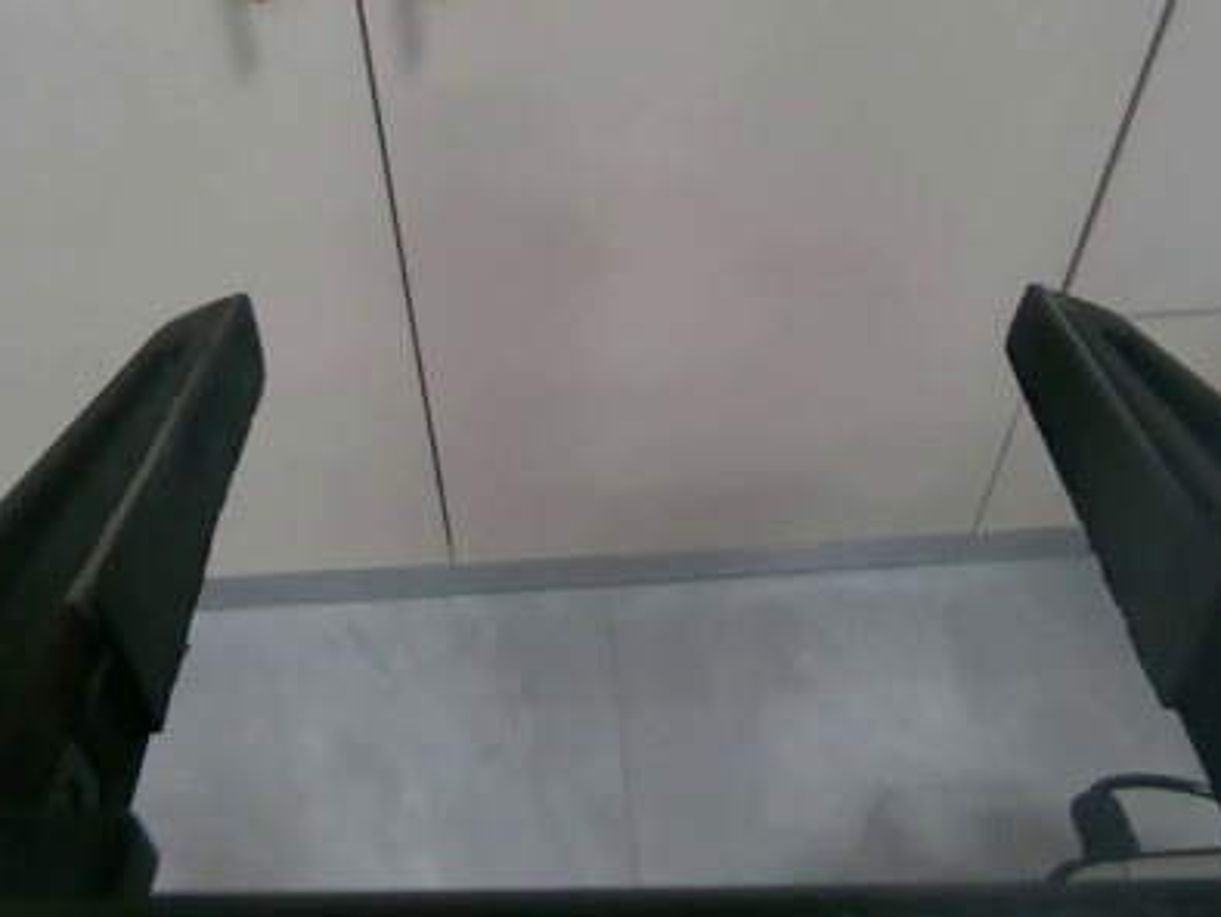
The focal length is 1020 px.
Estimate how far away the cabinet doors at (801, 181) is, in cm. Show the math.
Real span ≈ 38.7 cm
Edges: (401, 181), (1095, 181)
Apparent span = 1095 - 401 = 694 px
Depth = focal length · real span / apparent span = 1020 · 38.7 / 694 = 56.9 cm
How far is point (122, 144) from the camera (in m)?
0.533
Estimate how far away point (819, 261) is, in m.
0.599
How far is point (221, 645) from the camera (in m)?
0.862
